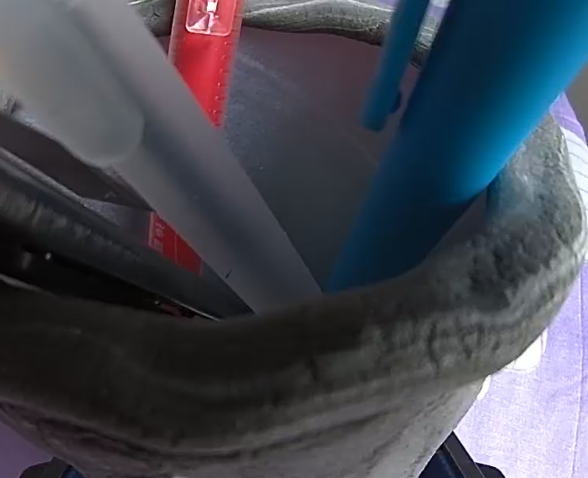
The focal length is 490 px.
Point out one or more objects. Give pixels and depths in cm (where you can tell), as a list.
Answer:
- blue pen (526,8)
- grey felt pen holder (265,404): 4.1 cm

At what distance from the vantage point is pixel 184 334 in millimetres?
43

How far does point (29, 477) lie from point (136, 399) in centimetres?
6.1

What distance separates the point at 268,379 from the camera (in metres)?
0.041

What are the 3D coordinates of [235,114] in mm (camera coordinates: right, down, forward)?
(-10, -22, 83)

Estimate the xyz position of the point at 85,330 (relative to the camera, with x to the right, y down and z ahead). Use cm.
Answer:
(-1.9, 0.8, 4.2)

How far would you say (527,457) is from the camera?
4.42 inches

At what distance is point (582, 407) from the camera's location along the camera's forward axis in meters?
0.122

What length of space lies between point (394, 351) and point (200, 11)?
0.048 m

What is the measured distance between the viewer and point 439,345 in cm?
4.2

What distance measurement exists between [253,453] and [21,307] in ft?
0.089

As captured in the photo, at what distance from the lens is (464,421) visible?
0.396 ft

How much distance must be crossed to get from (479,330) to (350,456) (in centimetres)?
2.0

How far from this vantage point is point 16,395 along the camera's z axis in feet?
0.131

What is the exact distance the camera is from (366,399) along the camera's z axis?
0.042 m
